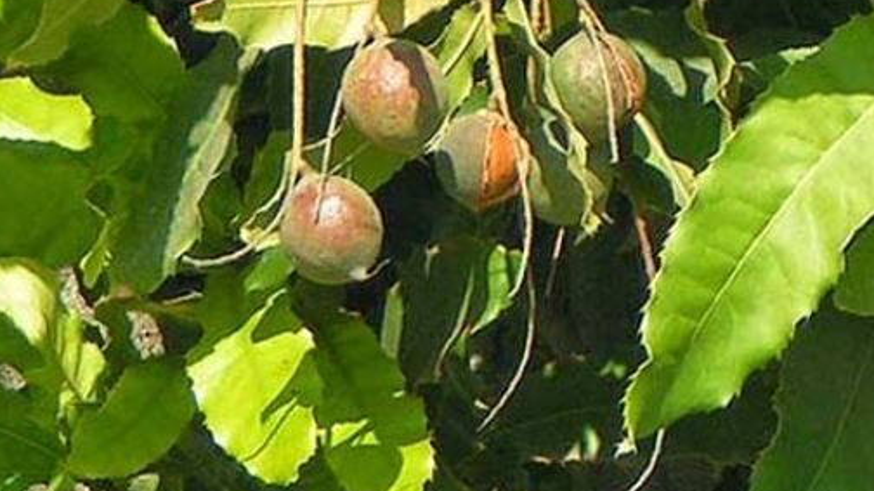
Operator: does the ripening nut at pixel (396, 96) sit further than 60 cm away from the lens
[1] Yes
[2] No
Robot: [1] Yes
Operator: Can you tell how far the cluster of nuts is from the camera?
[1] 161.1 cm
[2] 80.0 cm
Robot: [2] 80.0 cm
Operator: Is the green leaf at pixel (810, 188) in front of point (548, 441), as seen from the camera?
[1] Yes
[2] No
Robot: [1] Yes
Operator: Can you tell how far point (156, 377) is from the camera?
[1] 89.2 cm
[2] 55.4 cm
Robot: [1] 89.2 cm
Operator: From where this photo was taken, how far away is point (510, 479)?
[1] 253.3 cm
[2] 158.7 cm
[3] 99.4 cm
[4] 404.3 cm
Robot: [3] 99.4 cm
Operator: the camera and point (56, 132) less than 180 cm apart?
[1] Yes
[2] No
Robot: [1] Yes
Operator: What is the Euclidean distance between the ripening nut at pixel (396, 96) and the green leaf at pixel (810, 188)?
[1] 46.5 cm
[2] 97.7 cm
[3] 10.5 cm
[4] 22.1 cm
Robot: [3] 10.5 cm
